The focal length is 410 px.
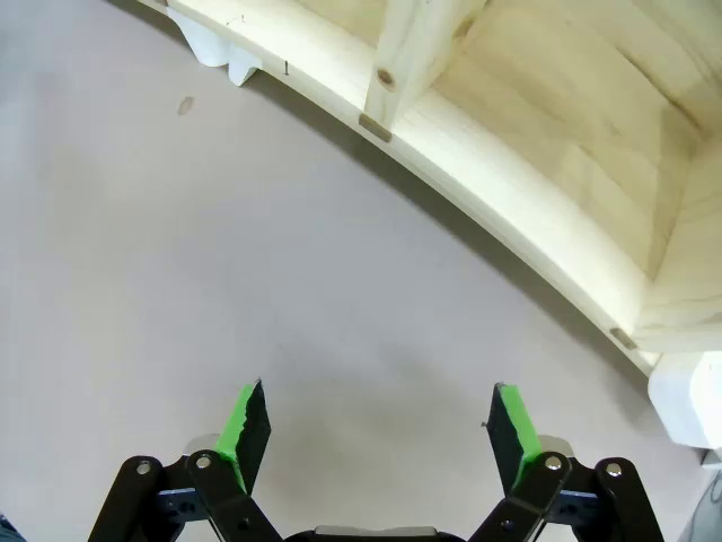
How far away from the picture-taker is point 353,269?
26.2 cm

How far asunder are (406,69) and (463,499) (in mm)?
259

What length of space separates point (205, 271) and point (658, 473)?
1.323 feet

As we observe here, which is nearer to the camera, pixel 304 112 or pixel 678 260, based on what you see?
pixel 678 260

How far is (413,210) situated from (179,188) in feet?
0.53

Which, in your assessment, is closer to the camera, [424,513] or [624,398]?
[424,513]

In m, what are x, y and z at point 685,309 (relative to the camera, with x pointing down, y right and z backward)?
(0.016, 0.172, -0.170)

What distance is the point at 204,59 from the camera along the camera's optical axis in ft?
0.88

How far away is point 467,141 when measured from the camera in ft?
0.68

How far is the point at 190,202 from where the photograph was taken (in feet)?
0.84

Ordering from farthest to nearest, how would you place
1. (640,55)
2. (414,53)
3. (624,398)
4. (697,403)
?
1. (624,398)
2. (640,55)
3. (697,403)
4. (414,53)

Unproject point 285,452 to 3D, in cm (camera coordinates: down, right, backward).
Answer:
(10.7, -4.7, -23.8)

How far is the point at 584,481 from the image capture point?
0.09 meters

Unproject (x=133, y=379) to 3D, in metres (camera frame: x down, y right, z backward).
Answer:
(0.065, -0.148, -0.233)

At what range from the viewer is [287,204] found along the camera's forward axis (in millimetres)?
263

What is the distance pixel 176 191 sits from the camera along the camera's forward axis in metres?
0.26

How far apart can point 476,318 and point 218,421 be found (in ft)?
0.59

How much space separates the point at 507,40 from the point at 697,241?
6.93 inches

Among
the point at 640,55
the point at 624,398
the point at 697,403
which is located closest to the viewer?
the point at 697,403

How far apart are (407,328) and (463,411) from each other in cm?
6.7

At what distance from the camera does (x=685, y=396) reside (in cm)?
18.4

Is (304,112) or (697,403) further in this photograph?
(304,112)

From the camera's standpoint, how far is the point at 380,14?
0.712 feet
